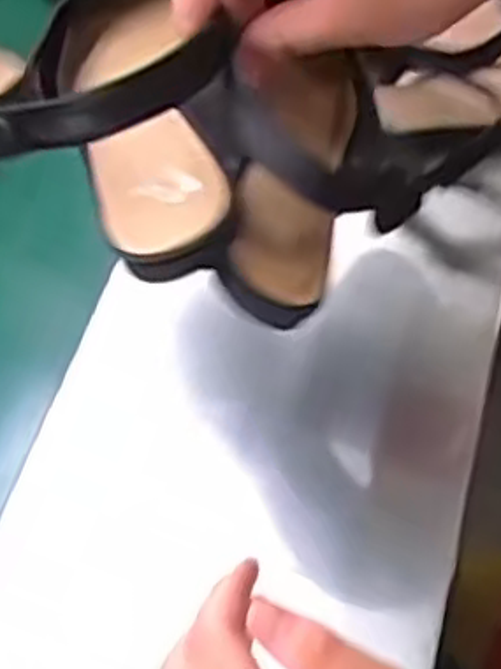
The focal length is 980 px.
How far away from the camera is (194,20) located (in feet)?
1.376

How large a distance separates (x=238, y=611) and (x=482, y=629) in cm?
25.1

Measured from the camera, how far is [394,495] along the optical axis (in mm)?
697

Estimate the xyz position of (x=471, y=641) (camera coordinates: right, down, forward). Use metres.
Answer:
(0.133, 0.185, 0.571)

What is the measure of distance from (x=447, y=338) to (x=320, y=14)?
0.287m

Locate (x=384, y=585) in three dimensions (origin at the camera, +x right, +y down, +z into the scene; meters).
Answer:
(0.094, 0.177, 0.677)

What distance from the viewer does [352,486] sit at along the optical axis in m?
0.692

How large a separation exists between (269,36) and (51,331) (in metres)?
0.250

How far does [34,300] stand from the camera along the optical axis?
0.621m

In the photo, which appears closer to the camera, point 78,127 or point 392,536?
point 78,127

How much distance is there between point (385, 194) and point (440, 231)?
9.62 inches

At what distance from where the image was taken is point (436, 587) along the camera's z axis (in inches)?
26.74

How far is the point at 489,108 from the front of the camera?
618 millimetres

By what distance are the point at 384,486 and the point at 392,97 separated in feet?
0.884

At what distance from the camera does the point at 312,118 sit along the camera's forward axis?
0.503m

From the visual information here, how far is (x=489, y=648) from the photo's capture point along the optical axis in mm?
566

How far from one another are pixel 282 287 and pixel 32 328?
24.7 cm

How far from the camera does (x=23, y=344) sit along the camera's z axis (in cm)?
61.1

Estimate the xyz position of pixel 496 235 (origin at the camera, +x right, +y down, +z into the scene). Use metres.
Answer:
(0.163, -0.066, 0.641)
